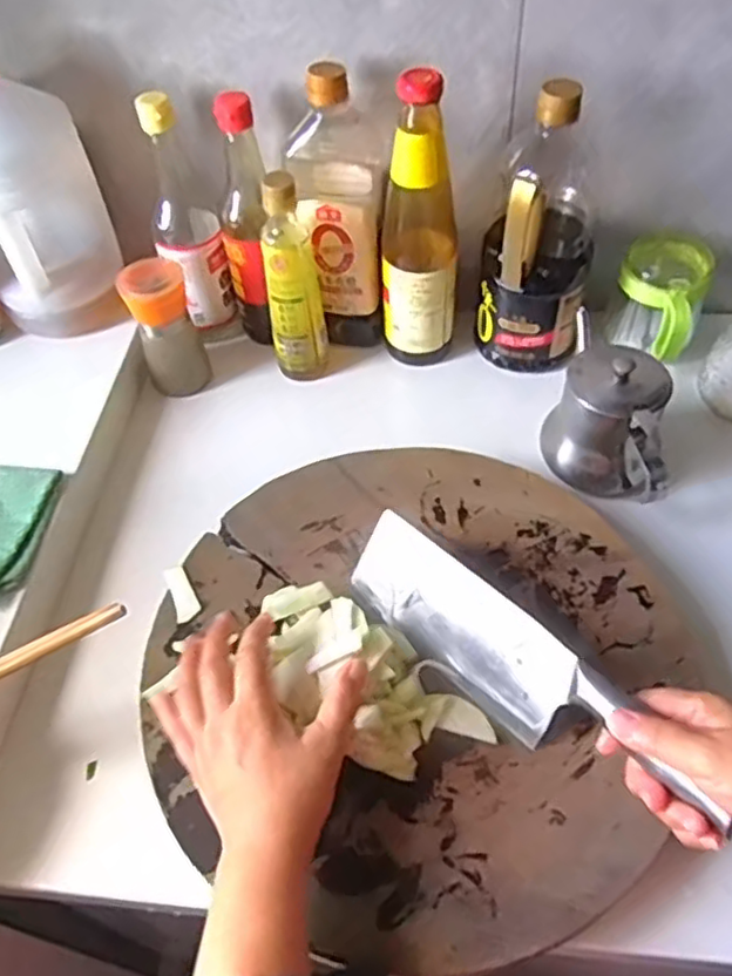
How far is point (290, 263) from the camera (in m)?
0.686
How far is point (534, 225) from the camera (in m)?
0.651
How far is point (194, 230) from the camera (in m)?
0.718
